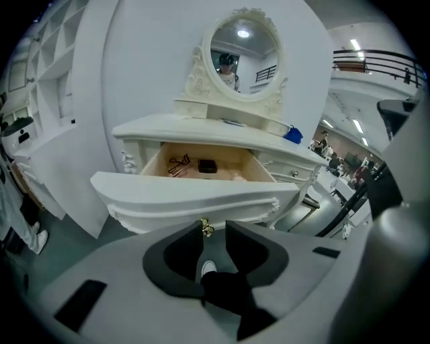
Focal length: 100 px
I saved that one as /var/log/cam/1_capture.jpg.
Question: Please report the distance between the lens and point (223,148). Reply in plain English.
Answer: It's about 38.0 centimeters away.

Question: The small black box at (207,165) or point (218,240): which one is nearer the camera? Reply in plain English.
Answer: The small black box at (207,165), by the look of it.

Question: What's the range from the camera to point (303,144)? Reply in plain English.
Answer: It's roughly 79.5 centimeters from the lens.

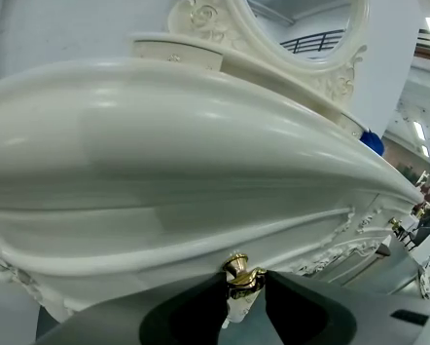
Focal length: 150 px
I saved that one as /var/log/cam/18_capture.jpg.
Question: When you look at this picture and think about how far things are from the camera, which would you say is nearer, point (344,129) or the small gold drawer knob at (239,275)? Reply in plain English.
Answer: Closer: the small gold drawer knob at (239,275)

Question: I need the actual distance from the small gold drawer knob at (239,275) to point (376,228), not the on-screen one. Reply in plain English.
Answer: About 35.3 centimeters apart.

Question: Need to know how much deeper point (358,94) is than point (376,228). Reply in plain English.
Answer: 24.2 centimeters farther.

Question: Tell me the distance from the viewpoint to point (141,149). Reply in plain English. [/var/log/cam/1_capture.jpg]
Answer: Somewhere near 28.9 centimeters.

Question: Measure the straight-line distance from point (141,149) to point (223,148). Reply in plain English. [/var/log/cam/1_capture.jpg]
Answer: Just about 28.7 centimeters.

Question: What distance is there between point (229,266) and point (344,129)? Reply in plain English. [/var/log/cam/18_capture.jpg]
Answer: About 53.5 centimeters.

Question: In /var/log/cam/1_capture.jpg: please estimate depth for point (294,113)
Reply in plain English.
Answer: Depth: 61.2 centimeters.

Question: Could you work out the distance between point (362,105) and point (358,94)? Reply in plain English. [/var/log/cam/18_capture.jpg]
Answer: Approximately 7.2 centimeters.

